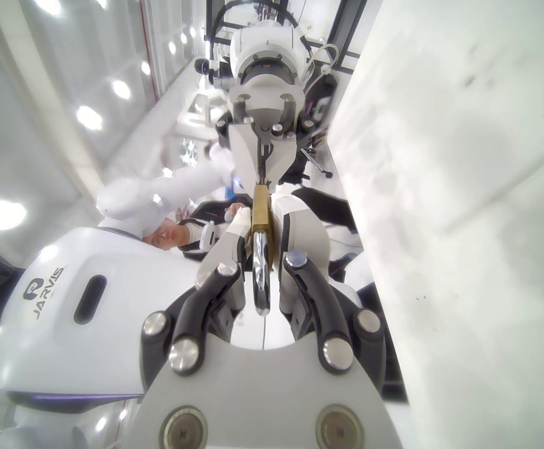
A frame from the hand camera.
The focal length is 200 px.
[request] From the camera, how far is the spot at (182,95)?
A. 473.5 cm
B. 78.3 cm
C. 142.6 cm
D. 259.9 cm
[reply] A. 473.5 cm
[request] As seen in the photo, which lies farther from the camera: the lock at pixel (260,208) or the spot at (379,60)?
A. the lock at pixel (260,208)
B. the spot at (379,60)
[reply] B. the spot at (379,60)
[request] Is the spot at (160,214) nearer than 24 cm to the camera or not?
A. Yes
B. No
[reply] B. No
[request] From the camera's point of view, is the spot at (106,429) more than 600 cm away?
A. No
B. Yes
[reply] A. No
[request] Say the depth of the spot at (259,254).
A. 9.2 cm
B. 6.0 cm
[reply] A. 9.2 cm
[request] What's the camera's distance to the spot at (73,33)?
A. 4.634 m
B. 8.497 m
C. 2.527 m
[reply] C. 2.527 m
